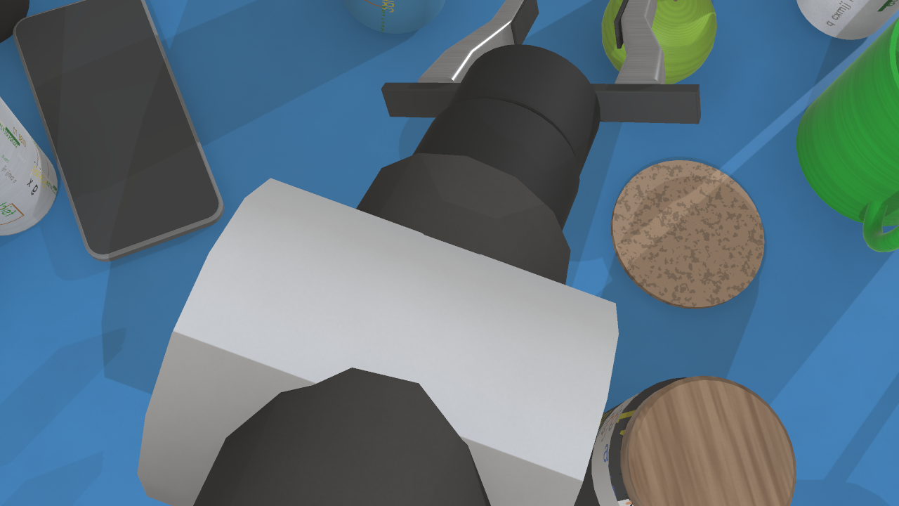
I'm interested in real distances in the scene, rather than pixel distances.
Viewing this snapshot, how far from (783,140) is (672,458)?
0.918 ft

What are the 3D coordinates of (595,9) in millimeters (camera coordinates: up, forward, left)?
(148, 562, -89)

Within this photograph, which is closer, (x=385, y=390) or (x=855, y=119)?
(x=385, y=390)

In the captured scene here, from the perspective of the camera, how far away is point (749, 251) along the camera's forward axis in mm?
517

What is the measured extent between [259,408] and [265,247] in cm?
4.2

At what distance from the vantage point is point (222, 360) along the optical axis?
22.9 centimetres

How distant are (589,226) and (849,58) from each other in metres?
0.204

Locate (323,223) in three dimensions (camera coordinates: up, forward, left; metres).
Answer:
(0.008, 0.254, 0.035)

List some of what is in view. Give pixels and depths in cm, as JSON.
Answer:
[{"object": "coaster", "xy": [687, 234], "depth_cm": 51.7}]

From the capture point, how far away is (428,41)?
1.785ft

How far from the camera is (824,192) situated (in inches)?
20.89

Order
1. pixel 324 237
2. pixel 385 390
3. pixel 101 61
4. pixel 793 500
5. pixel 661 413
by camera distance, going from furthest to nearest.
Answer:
pixel 101 61, pixel 793 500, pixel 661 413, pixel 324 237, pixel 385 390

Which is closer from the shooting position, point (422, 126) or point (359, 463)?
point (359, 463)

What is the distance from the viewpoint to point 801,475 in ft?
1.591

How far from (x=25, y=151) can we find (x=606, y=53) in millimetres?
313

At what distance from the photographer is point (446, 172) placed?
29.1 cm

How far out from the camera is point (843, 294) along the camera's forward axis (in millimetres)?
519

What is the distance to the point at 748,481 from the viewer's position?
0.334 meters
